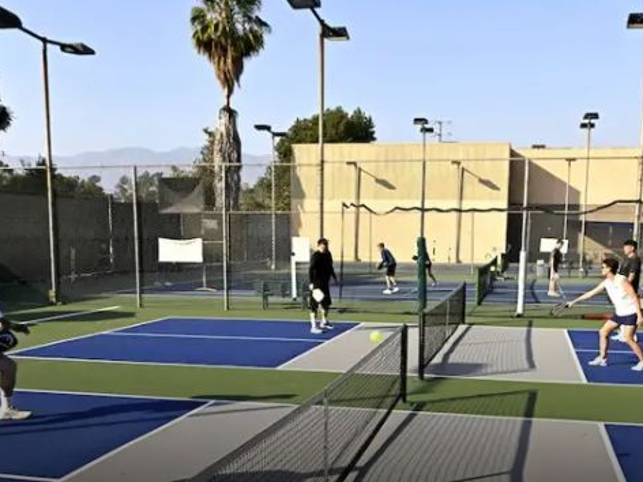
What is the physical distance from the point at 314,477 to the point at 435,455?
145cm

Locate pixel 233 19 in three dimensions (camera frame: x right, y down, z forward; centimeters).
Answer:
(-440, -1125, 3381)

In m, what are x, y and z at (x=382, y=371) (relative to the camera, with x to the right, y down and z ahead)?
(1.00, 2.13, 10.31)

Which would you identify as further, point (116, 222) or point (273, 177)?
point (116, 222)

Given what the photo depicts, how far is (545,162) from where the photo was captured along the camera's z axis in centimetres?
4254

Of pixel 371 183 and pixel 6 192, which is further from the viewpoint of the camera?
pixel 371 183

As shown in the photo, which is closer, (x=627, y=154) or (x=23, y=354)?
(x=23, y=354)

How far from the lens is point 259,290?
2092cm

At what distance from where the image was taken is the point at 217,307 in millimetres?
19333

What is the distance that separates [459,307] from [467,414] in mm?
7414

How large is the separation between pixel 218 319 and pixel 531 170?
1247 inches

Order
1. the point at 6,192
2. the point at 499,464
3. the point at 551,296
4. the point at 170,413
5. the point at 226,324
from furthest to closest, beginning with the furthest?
the point at 6,192
the point at 551,296
the point at 226,324
the point at 170,413
the point at 499,464

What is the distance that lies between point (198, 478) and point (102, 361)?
9145 mm

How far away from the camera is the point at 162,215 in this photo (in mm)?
31968

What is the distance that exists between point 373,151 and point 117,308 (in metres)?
24.6

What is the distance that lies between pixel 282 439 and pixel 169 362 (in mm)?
5243

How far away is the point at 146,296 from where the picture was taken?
22096mm

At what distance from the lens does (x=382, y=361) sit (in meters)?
11.0

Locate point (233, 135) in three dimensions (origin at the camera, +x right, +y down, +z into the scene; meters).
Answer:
(-4.80, -5.82, 36.51)

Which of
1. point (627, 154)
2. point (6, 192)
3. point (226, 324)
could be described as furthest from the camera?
point (627, 154)

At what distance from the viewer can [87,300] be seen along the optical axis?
2138 centimetres

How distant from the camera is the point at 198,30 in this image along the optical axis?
34.2 m

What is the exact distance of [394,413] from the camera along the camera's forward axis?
27.3ft
